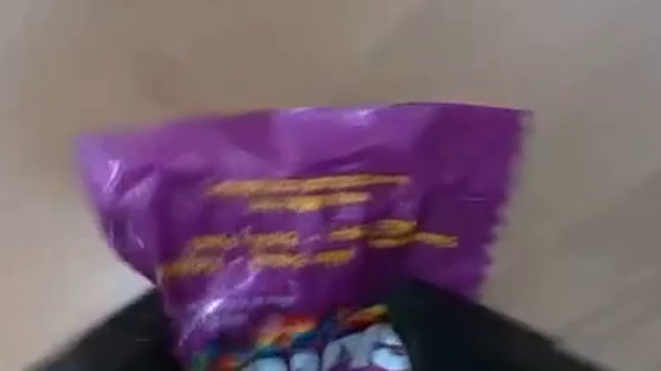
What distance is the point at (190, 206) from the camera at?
About 0.080 meters.

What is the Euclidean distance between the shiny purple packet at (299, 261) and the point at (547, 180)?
About 0.037 meters.

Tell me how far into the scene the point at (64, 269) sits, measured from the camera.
About 0.097 meters.

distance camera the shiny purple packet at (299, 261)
About 0.085 meters.

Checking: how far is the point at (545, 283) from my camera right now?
About 0.093 meters.

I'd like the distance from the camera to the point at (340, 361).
About 0.095 meters.

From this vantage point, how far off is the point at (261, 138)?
About 0.081 meters.

